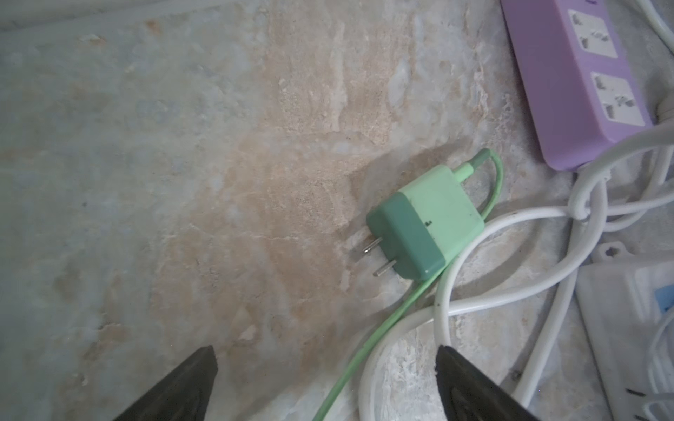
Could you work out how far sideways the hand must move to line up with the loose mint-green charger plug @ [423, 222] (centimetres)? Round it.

5 centimetres to the right, approximately.

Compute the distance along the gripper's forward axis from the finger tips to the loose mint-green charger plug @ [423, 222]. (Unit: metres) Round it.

Looks like 0.04 metres.

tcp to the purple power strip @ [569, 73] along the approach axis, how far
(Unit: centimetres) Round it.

Looks like 12 centimetres.

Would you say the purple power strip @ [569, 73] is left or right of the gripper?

Should be right.

